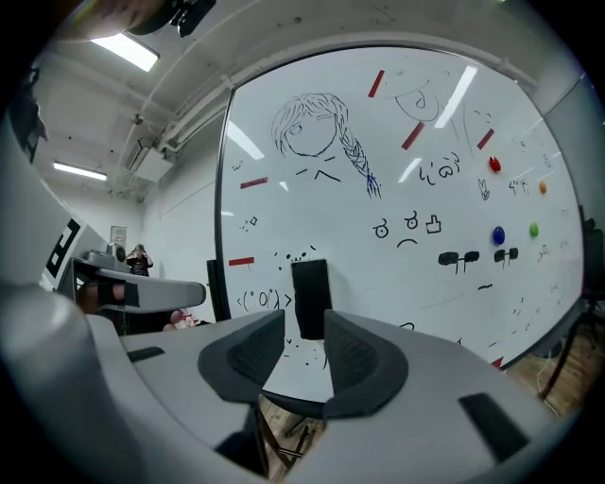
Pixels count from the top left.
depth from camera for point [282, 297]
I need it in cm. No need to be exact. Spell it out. Twenty-three centimetres.
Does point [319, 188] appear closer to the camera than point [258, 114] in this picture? Yes.
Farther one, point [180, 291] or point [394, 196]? Point [394, 196].
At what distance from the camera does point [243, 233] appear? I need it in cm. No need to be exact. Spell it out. Twenty-six centimetres.
